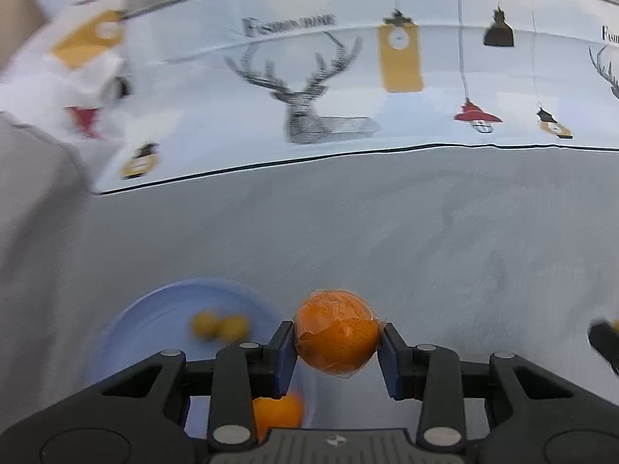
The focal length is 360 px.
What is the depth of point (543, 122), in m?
0.468
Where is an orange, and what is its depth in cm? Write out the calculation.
Position in the image: (337, 329)
Endpoints: (296, 331), (380, 333)
Size in pixels = sqrt((380 - 296)^2 + (333 - 331)^2) = 84 px
Physical size: about 3.1 cm
Distance = focal length * physical size / size in pixels = 360 * 3.1 / 84 = 13.3 cm
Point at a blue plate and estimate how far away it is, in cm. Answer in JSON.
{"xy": [155, 323], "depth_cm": 28.6}
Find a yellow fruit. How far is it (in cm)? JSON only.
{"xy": [233, 327], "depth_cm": 28.0}
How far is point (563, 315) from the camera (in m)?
0.295
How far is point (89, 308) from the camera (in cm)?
29.6
